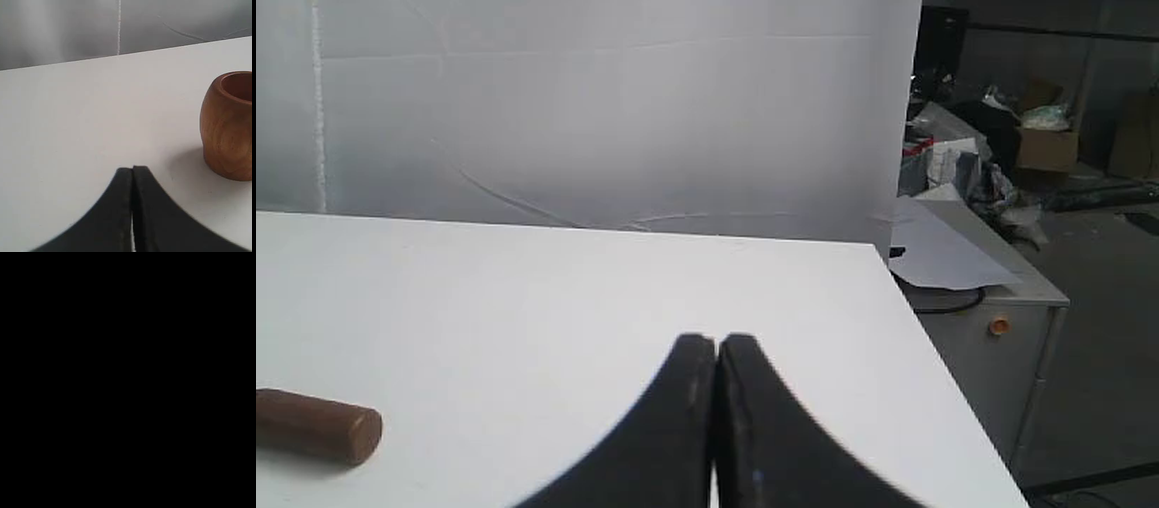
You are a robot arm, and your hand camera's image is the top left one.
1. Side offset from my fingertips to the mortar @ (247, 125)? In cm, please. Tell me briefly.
11.3 cm to the right or so.
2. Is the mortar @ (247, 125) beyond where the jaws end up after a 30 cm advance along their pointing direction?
no
